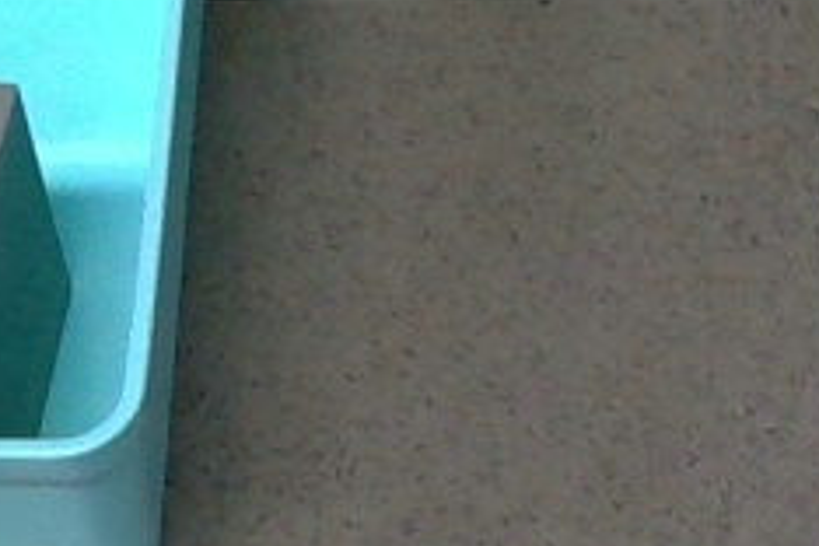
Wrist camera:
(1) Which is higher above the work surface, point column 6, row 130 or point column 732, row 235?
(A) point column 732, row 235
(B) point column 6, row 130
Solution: B
